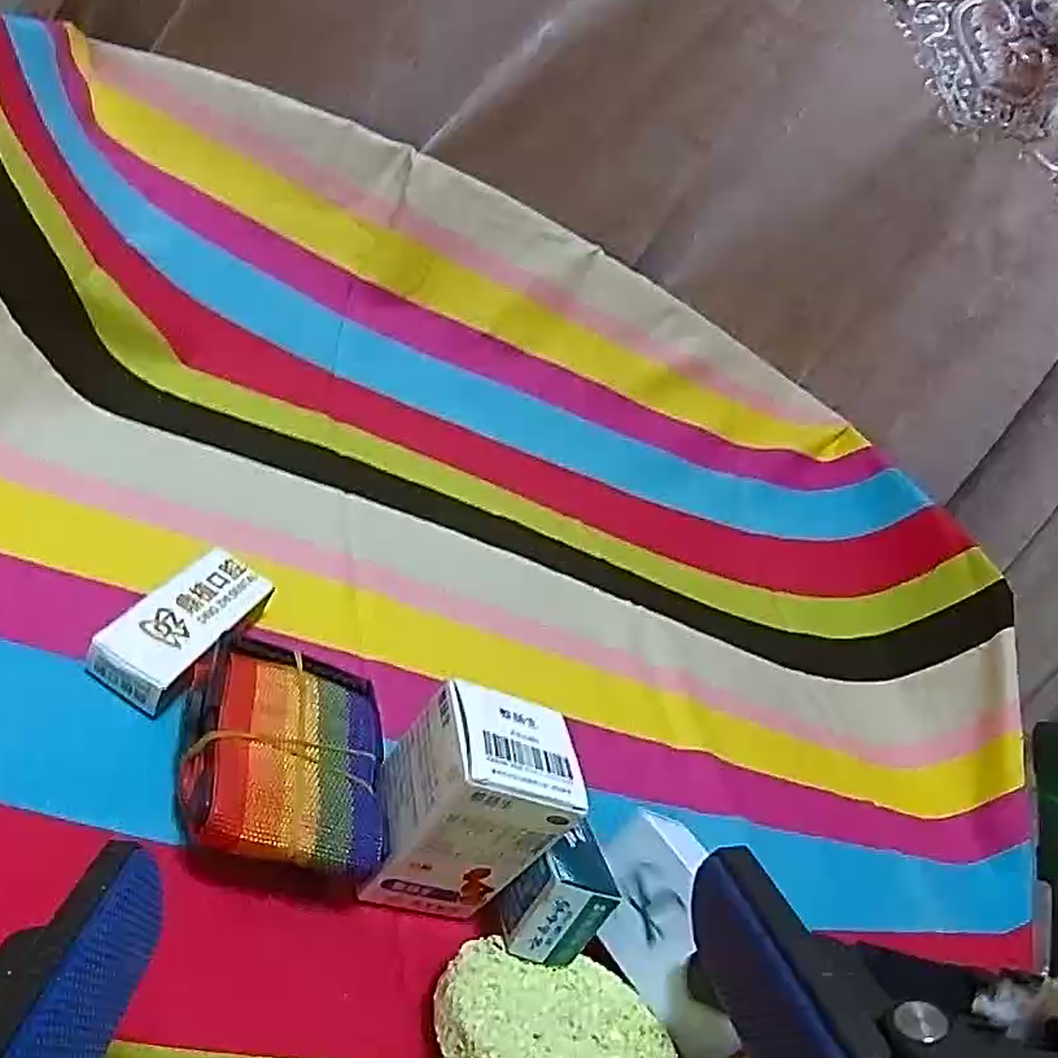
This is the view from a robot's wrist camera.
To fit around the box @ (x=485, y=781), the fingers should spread 59 millimeters.
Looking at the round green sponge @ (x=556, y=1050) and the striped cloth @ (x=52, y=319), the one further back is the striped cloth.
